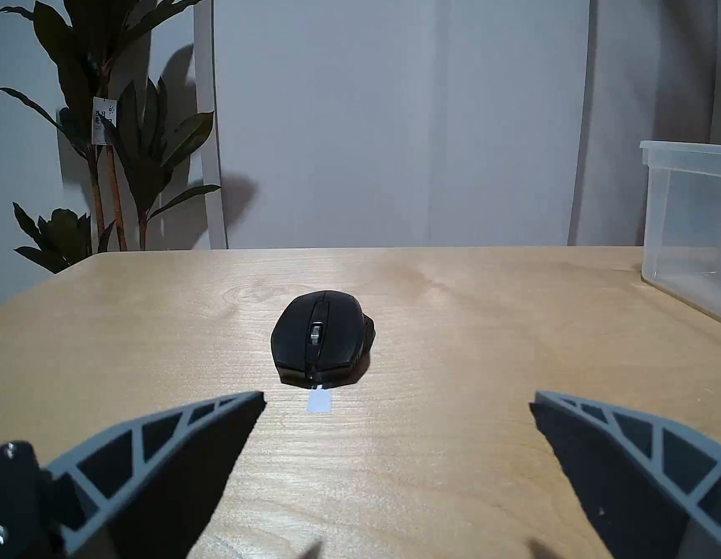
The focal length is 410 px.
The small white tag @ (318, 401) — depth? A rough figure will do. 24 centimeters
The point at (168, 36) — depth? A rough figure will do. 121 centimeters
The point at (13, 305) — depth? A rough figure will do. 41 centimeters
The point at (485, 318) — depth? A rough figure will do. 35 centimeters
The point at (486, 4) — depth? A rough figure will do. 122 centimeters
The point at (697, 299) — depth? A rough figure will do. 36 centimeters
